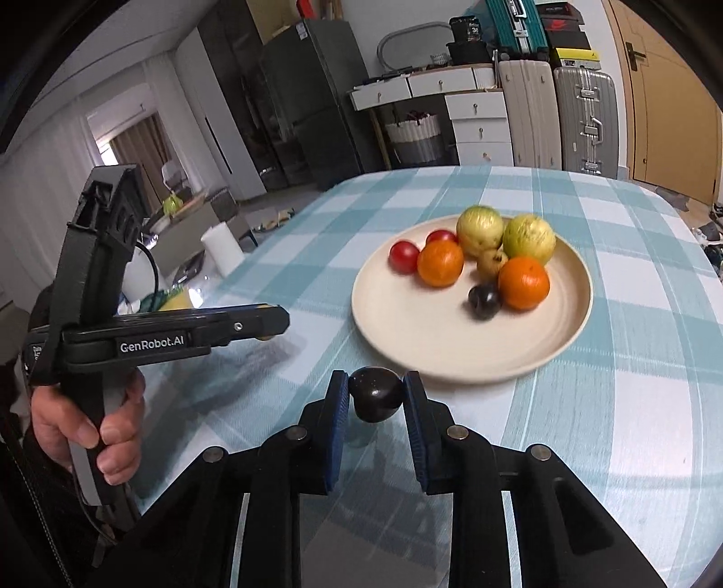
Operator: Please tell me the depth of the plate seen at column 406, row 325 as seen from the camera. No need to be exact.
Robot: 9in
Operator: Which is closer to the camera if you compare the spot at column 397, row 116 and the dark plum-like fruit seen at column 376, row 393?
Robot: the dark plum-like fruit seen at column 376, row 393
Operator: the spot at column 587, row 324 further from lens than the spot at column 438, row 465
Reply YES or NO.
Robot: YES
